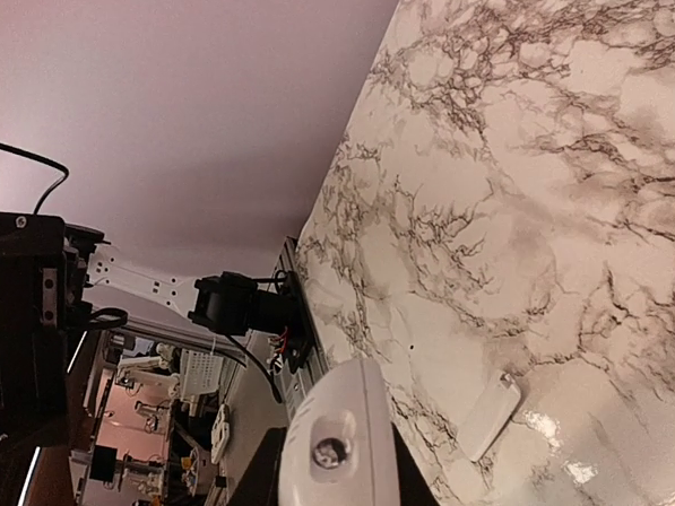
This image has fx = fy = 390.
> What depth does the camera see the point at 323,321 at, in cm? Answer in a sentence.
The distance between the lens and the point at 323,321 is 49.1 centimetres.
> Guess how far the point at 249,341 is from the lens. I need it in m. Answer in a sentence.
From where the picture was taken, the point at 249,341 is about 0.823 metres away.
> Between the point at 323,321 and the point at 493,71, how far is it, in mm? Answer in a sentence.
Going straight from the point at 493,71 to the point at 323,321 covers 348 millimetres.
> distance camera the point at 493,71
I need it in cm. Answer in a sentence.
The point at 493,71 lies at roughly 29.4 centimetres from the camera.
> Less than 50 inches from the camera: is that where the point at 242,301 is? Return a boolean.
true
